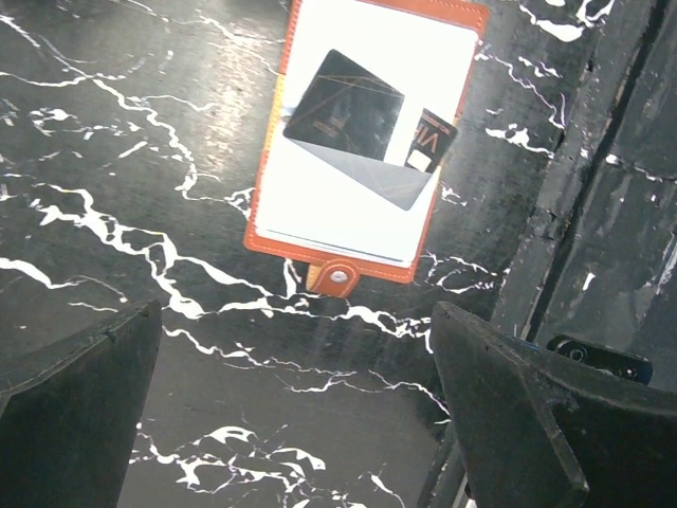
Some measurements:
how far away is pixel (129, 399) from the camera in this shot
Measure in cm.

Approximately 11.9 centimetres.

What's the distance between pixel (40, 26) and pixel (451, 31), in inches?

Approximately 8.8 inches.

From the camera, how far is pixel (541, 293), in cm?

Approximately 30.8 centimetres.

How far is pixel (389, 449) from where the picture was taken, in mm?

Approximately 304 millimetres.

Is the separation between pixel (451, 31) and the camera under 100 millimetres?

No.

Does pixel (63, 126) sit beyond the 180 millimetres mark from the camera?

Yes.

